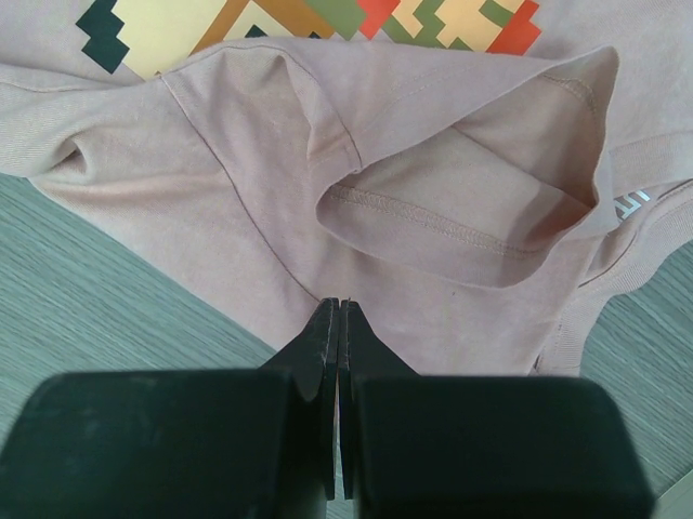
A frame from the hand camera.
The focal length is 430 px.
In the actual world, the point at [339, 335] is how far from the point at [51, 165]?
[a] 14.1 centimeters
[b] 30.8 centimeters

a

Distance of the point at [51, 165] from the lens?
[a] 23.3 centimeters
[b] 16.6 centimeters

b

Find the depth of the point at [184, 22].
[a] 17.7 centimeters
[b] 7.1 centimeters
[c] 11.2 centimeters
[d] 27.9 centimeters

a

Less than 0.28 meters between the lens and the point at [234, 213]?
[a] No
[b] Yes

b

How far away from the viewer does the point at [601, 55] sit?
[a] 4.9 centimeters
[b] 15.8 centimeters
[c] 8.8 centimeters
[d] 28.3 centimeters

b

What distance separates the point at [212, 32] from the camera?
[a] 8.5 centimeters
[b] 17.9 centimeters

b

